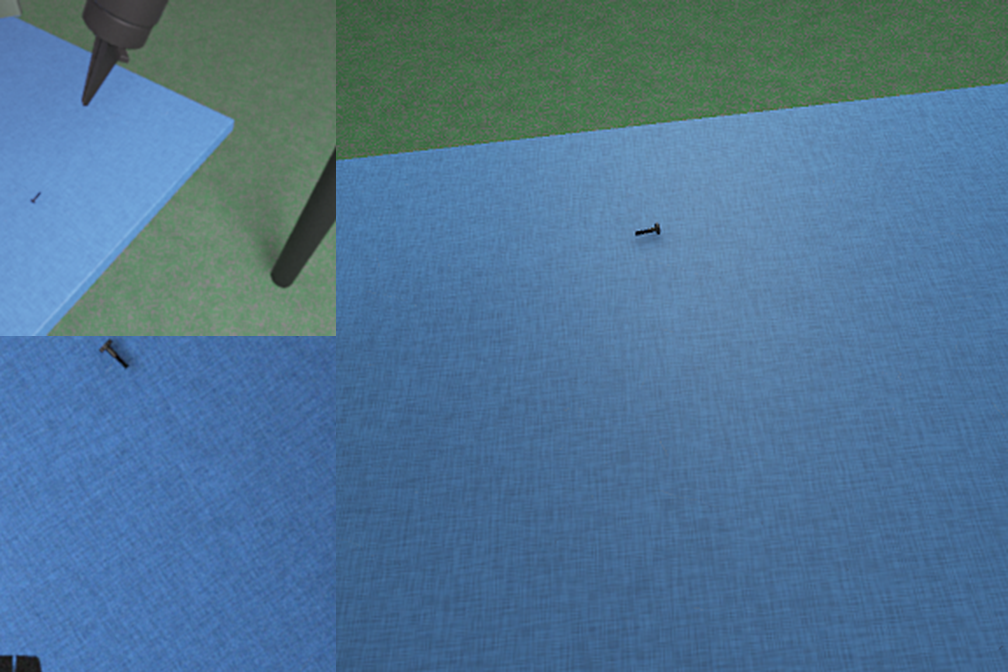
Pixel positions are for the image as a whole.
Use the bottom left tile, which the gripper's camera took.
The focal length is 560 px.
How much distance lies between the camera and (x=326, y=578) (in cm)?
38.9

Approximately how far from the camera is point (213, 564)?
1.209 ft

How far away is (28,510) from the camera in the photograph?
1.098ft

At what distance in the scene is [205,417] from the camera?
364 millimetres

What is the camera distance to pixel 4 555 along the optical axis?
1.088ft
